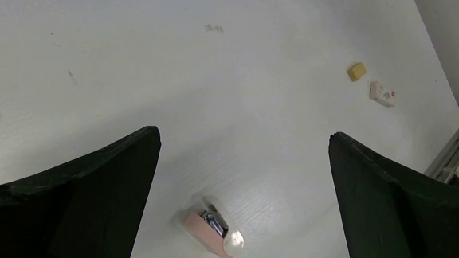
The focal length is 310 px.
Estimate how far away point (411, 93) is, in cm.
63.7
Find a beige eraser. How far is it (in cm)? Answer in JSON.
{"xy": [357, 72], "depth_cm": 53.2}
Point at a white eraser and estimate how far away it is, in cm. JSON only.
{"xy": [382, 93], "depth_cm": 55.5}
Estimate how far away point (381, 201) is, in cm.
8.8
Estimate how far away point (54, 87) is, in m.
0.289
